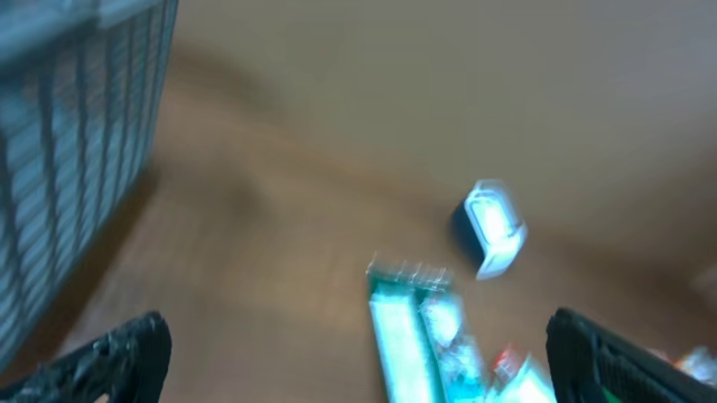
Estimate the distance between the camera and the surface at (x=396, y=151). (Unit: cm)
approx. 72cm

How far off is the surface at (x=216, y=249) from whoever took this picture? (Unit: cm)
approx. 44cm

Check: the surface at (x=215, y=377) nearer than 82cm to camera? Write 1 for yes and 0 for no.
1

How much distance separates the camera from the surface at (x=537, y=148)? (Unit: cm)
approx. 71cm

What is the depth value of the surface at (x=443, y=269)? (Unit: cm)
approx. 58cm

